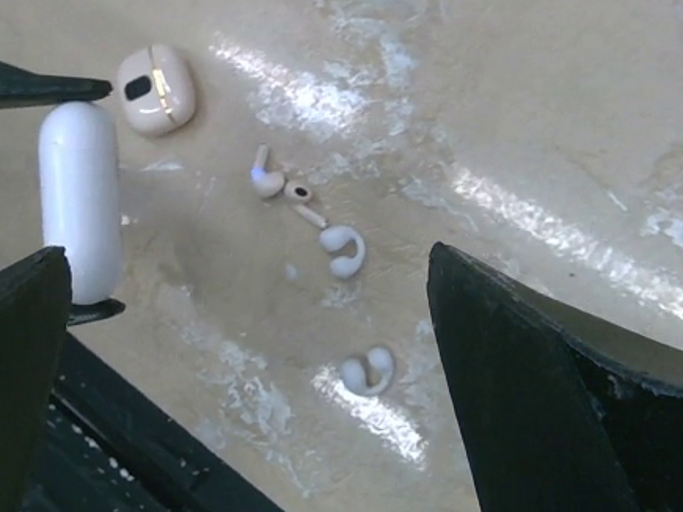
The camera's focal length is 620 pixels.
how far is the small pale pod at (368, 377) off the gripper centerline, left or right, in cm? Number only. Positive means right.
Answer:
+6
In this wrist-cam shot, is the white plastic earbud at (269, 182) on the left or the right side of the fingers?
Answer:
right
